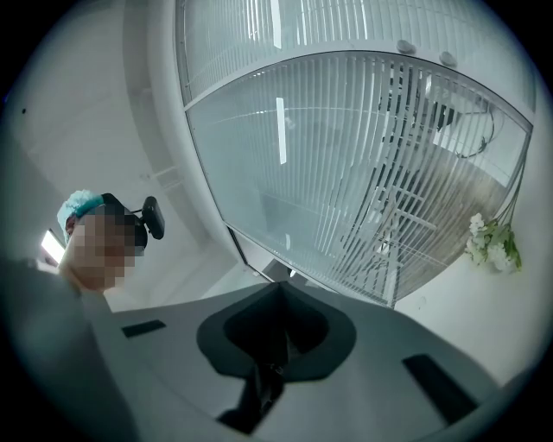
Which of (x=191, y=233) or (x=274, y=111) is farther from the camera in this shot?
(x=191, y=233)

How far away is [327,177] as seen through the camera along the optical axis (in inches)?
16.65

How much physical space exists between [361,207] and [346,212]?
0.059 metres

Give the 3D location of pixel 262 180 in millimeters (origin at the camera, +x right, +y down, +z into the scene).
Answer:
(-81, -196, 633)

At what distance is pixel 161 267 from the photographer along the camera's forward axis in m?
1.823

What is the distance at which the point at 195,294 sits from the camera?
189.1cm

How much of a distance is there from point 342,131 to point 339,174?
0.134 meters

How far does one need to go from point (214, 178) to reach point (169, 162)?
125.2 centimetres

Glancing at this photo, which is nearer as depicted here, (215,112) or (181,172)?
(215,112)

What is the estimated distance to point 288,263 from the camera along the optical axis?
94.5cm

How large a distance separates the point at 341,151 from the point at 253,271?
1927mm

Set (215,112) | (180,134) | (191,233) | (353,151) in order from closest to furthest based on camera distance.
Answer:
(353,151), (215,112), (180,134), (191,233)

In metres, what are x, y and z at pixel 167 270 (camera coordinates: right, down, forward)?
(-2.084, 0.949, 1.927)

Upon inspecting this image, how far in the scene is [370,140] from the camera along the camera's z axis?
0.905ft

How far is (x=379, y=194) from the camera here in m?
0.339

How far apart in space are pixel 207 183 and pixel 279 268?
3038 millimetres

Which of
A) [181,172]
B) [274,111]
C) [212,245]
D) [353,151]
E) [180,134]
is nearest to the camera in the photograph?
[353,151]

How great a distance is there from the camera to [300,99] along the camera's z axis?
1.030 feet

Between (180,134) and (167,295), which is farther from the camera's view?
(167,295)

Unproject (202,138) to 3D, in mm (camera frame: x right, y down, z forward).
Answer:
(-525, -566, 747)

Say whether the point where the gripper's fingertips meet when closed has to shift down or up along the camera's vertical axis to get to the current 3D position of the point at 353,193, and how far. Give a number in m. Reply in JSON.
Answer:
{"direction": "up", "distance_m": 0.140}

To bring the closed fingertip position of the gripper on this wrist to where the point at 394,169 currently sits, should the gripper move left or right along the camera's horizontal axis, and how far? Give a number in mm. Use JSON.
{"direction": "right", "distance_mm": 323}

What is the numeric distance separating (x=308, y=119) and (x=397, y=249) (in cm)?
54.9

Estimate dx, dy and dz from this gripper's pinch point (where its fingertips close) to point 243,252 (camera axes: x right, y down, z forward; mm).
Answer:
(-498, 413, 1706)

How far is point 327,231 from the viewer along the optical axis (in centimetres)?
55.6

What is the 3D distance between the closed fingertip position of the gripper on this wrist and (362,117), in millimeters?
418

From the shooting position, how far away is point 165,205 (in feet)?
5.150
